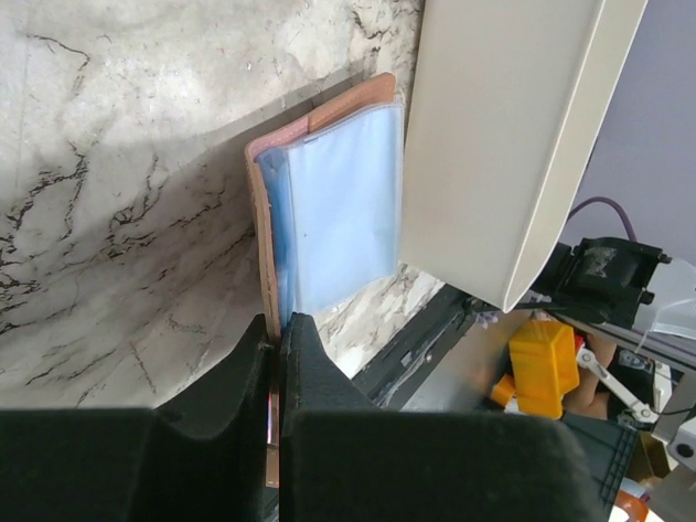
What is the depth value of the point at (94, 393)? 16.0cm
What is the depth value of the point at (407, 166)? 28.0cm
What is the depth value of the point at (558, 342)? 87.9cm
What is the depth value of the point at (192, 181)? 16.2cm
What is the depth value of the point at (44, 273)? 12.9cm
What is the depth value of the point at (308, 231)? 18.3cm
